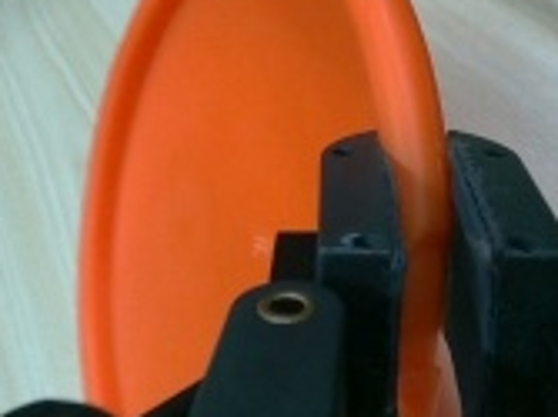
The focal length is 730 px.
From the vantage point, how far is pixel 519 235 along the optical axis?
75mm

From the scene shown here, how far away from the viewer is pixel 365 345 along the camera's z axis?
7.6 cm

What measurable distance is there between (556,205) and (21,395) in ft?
0.54

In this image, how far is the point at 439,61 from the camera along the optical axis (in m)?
0.20

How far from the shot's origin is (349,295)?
0.07 meters

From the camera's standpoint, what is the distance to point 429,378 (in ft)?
0.30

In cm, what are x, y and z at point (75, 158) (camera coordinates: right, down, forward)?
(-7.4, -1.9, 27.3)

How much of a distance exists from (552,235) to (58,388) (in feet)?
0.60

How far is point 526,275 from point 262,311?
0.087ft

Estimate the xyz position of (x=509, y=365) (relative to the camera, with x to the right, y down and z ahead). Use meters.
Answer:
(0.024, 0.016, 0.075)

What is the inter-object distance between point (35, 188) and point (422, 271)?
0.22 meters

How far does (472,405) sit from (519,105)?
123mm

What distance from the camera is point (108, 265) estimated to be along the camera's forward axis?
22.5 cm

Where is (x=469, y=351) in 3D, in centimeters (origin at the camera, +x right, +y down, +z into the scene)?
(2.1, 1.6, 8.0)

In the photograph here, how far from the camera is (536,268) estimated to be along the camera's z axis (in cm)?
7.2

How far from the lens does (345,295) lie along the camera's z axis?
0.07m

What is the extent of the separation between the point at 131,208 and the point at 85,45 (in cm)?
11.4

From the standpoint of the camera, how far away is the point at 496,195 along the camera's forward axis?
0.08 meters
